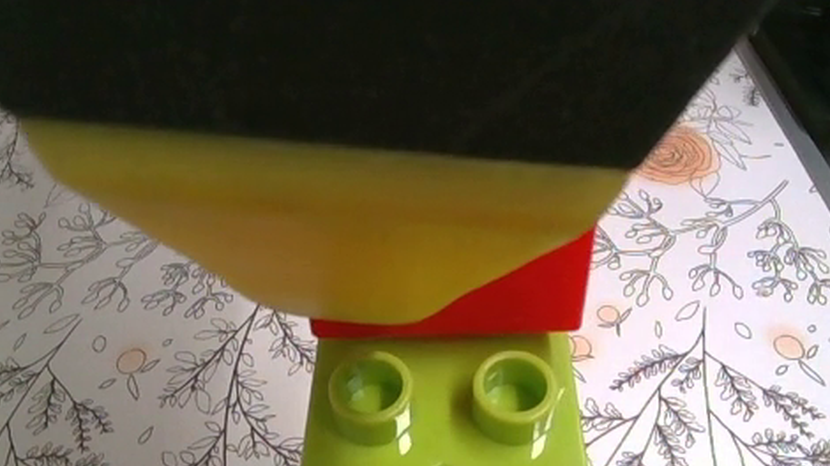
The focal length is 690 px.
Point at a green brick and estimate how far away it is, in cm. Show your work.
Location: (445, 454)
Endpoints: (303, 454), (582, 448)
Apparent size = √((582 - 303)² + (454 - 448)²) = 279 px
Actual size ≈ 3.0 cm
Depth = focal length · actual size / apparent size = 690 · 3.0 / 279 = 7.4 cm
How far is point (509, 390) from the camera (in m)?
0.08
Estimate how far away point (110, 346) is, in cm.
21.5
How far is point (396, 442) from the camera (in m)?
0.07
